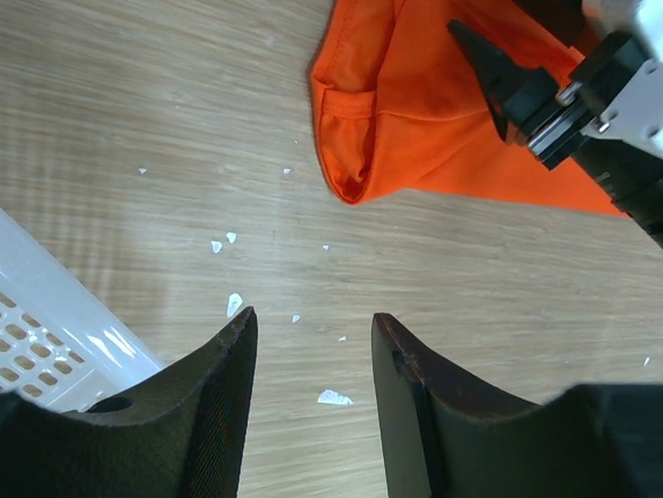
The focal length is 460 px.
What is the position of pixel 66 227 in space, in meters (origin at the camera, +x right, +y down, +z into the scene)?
(-0.135, -0.011, 0.229)

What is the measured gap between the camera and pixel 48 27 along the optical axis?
200mm

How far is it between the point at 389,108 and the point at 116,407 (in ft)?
0.76

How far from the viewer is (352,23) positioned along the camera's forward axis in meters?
0.26

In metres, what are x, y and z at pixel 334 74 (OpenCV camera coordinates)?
(0.002, -0.100, 0.265)

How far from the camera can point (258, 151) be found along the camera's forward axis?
0.26 meters

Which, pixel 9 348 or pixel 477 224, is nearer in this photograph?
pixel 9 348

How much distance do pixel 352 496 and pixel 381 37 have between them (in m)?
0.38

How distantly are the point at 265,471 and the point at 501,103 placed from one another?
1.004ft

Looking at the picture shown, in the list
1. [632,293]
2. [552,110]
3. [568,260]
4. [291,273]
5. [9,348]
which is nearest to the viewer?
[552,110]

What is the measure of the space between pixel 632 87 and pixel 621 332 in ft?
1.73

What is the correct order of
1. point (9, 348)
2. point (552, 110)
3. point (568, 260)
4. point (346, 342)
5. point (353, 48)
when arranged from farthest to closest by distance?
1. point (568, 260)
2. point (346, 342)
3. point (353, 48)
4. point (9, 348)
5. point (552, 110)

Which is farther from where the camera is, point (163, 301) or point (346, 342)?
point (346, 342)

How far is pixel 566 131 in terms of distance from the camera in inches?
7.27

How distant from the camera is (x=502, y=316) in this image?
42.4 centimetres

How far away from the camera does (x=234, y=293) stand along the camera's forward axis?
0.28 meters

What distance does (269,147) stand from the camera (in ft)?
0.87

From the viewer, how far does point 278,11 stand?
0.24m

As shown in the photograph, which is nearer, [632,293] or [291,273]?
[291,273]

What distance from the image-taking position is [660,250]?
52.6 cm

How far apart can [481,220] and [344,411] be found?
0.627 feet

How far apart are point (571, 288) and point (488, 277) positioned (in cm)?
12.9

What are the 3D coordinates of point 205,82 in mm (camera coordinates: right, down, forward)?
(-66, -87, 238)
